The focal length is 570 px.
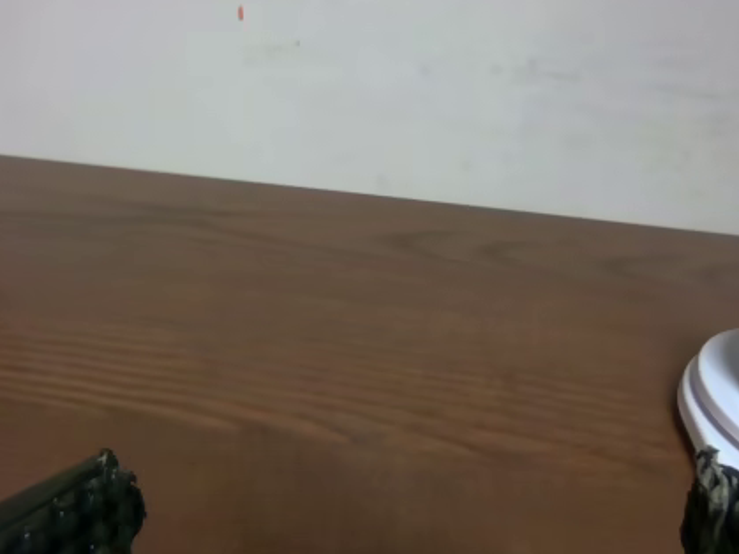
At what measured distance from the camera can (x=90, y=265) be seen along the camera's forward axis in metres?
0.458

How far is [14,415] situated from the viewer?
321 mm

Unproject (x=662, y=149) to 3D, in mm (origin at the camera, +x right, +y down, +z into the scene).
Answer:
(291, -127, 550)

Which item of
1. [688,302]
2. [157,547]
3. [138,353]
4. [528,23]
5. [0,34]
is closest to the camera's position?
[157,547]

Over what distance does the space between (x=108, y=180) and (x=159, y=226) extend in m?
0.124

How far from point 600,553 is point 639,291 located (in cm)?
27.1

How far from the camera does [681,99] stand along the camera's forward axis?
1.720ft

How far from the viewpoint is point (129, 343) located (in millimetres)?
379

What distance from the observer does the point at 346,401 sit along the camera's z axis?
0.342 metres

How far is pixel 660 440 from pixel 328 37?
0.439 meters

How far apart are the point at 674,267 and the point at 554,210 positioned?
0.135m

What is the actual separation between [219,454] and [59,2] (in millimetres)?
480

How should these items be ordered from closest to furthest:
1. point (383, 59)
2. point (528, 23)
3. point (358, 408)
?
point (358, 408), point (528, 23), point (383, 59)

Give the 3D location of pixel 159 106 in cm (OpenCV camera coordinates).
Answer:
(-20.8, -17.0, 59.6)

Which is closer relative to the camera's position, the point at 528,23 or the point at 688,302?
the point at 688,302

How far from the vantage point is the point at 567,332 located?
413 mm

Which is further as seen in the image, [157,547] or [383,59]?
[383,59]

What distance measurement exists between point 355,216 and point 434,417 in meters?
0.276

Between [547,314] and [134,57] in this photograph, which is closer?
[547,314]

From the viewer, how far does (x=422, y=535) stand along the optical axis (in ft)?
0.870

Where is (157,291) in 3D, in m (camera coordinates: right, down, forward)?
(-0.153, 0.011, 0.432)

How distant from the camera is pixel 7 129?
0.629 meters

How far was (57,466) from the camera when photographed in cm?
29.2
